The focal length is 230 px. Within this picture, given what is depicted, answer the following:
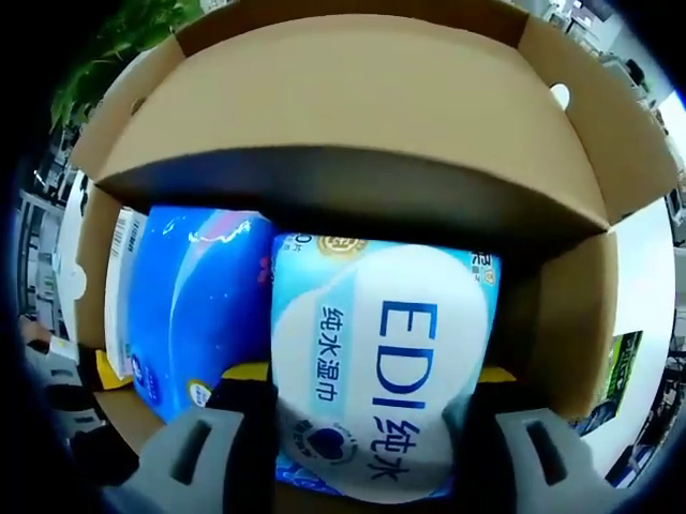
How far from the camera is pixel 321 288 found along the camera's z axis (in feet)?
0.239

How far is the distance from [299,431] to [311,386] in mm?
22

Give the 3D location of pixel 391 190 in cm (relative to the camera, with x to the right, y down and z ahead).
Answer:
(0.9, -2.0, 6.0)

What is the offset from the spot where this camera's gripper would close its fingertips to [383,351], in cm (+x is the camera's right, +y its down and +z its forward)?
(-0.4, -2.8, -6.4)

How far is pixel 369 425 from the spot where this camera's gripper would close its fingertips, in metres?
0.065

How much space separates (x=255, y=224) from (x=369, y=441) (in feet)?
0.301

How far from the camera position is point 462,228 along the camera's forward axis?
72 millimetres

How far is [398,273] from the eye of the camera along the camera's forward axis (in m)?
0.068

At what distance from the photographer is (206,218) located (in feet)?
0.262

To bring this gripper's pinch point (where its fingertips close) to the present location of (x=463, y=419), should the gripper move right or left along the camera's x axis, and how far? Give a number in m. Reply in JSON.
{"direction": "right", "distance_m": 0.028}

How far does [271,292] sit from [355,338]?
0.042 metres

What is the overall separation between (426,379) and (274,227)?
0.078 meters

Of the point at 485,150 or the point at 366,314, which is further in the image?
the point at 366,314

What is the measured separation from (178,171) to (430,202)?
93mm

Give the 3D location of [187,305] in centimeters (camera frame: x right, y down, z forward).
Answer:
(-6.9, 1.8, 7.2)

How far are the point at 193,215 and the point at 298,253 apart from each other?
0.056 meters

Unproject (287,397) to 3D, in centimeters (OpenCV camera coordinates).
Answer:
(-2.4, 4.8, 6.6)

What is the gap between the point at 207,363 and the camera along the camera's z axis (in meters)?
0.070

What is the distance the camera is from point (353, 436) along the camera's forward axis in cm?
6.3

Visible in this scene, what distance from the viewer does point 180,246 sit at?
7.7cm

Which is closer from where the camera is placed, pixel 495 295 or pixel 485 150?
pixel 485 150

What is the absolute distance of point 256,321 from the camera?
82 mm

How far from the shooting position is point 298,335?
6.9cm
